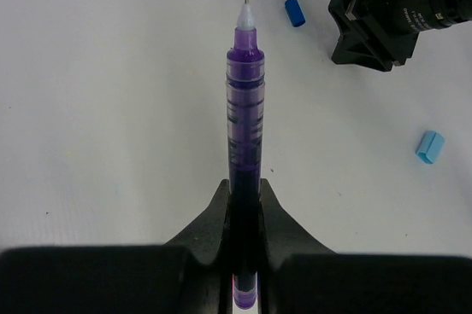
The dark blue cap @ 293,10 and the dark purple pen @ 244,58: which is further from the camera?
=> the dark blue cap
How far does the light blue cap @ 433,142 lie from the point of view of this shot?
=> 41.0cm
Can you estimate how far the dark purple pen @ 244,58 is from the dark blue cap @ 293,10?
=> 34.3cm
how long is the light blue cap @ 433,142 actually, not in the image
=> 4.1cm
